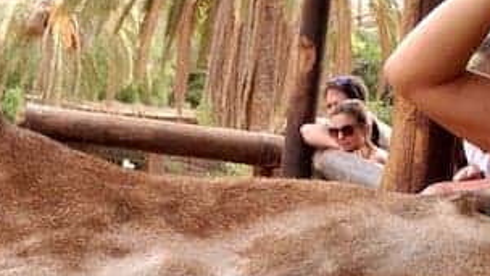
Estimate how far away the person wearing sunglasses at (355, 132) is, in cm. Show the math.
Edge pixels: (331, 106), (382, 164)
Actual size ≈ 32.9 cm
Size in pixels = √((382 - 331)² + (164 - 106)²) = 77 px
Focal length ≈ 1050 px
Depth = focal length · actual size / size in pixels = 1050 · 32.9 / 77 = 448.6 cm
